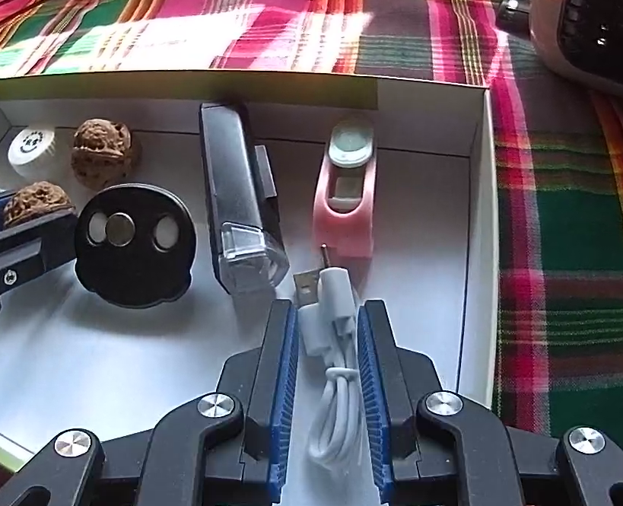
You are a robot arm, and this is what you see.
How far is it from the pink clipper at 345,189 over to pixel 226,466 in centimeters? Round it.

10 centimetres.

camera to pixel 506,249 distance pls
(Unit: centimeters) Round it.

15 centimetres.

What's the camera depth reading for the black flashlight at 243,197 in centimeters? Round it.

14 centimetres.

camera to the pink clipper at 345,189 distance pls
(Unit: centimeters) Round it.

15 centimetres.

